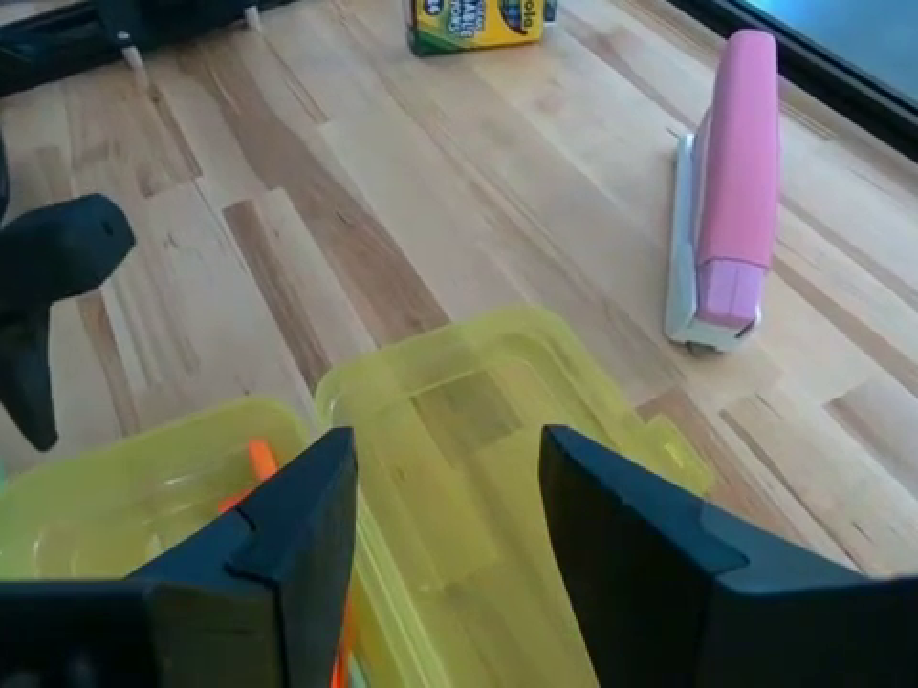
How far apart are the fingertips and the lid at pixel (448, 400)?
21.7cm
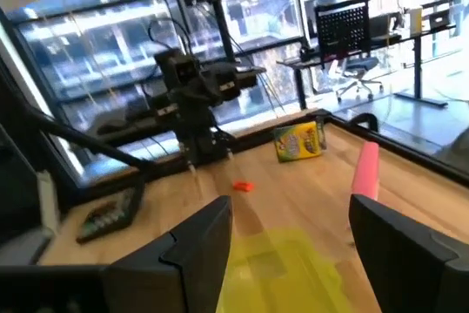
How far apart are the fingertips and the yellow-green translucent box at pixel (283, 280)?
29.6cm
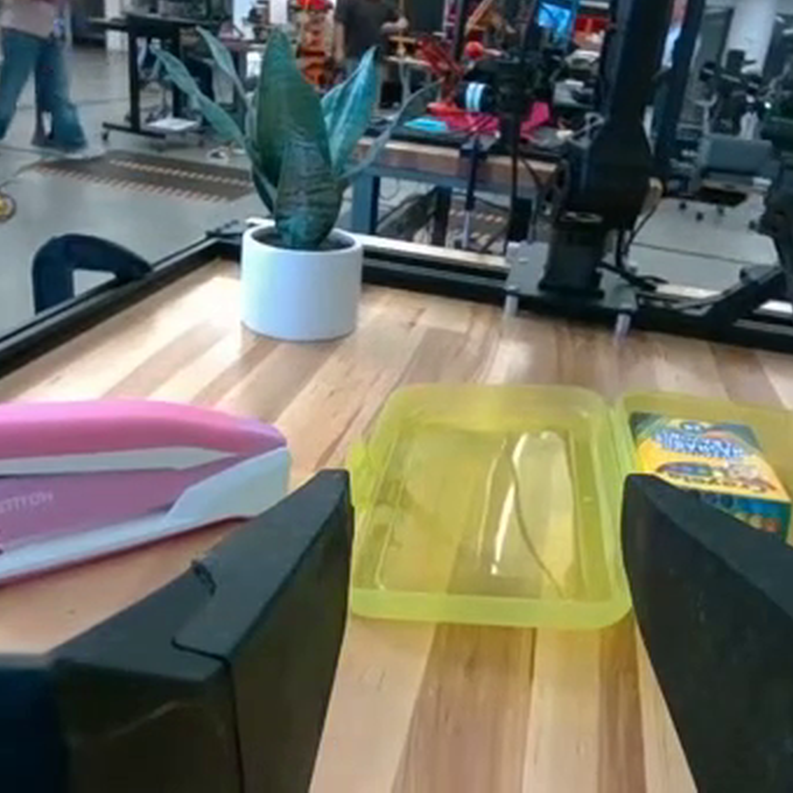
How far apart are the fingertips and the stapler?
26.6cm
